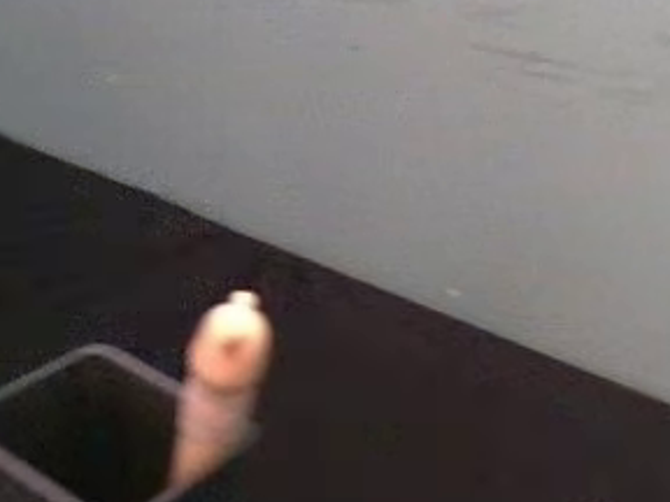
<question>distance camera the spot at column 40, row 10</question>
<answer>Approximately 67.7 cm.</answer>
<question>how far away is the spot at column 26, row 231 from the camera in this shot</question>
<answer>Approximately 59.9 cm.</answer>
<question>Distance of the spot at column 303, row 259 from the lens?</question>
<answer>Approximately 58.4 cm.</answer>
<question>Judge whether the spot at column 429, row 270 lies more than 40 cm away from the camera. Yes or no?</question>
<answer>Yes.</answer>
